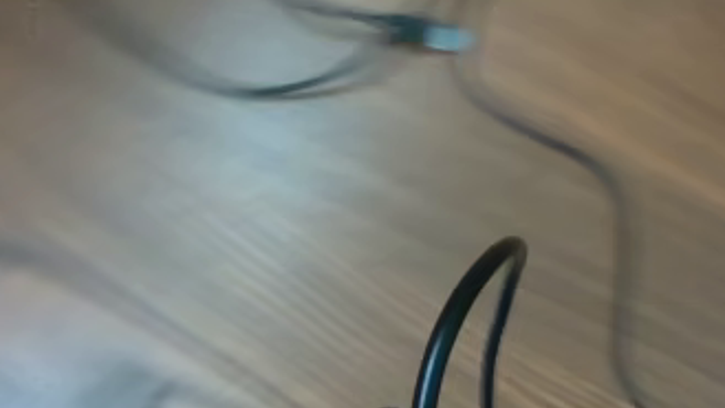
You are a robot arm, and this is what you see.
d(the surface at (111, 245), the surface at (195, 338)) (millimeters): 73
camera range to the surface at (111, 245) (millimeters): 422
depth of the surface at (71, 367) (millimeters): 414
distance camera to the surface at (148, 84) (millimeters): 433
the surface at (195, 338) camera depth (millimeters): 409
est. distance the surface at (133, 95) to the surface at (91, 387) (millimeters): 168
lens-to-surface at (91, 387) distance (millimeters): 412
